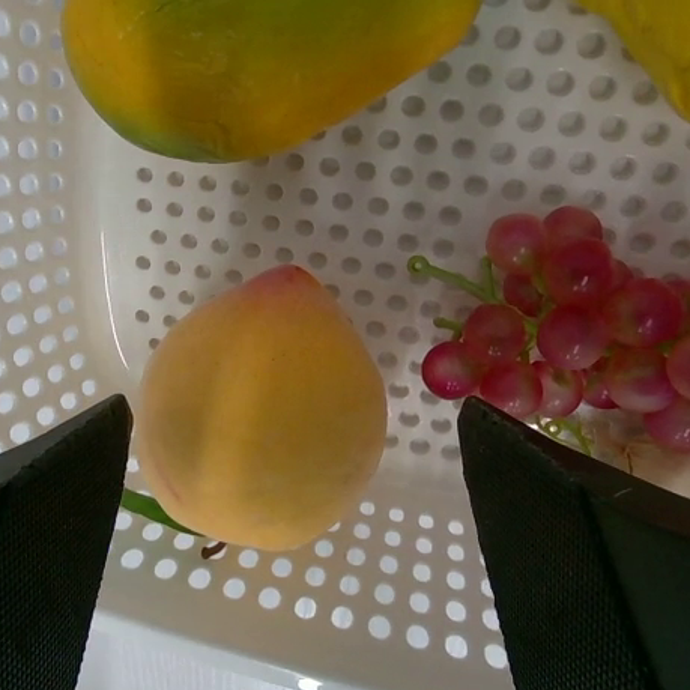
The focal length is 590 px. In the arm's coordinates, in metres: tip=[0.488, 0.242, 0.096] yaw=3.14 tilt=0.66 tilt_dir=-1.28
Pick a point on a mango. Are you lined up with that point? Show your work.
Mango: pixel (256, 69)
Where the gripper would land if it went straight down: (293, 424)
Gap right in the picture ≈ -0.011 m
Gap up in the picture ≈ 0.088 m
Picture right, in the arm's axes = (cos(yaw), sin(yaw)) = (cos(3.14), sin(3.14)) = (-1.000, 0.002)
Picture up, in the arm's axes = (-sin(yaw), cos(yaw)) = (-0.002, -1.000)
Move = gap right × picture right + gap up × picture up = -0.011 × (-1.000, 0.002) + 0.088 × (-0.002, -1.000) = (0.011, -0.088) m
Goal = tip + move = (0.488, 0.242) + (0.011, -0.088) = (0.499, 0.154) m
Length of the move = √(0.011² + (-0.088)²) = 0.089 m
Lined up (within 0.02 m)? 0.089 ≥ 0.02, so no
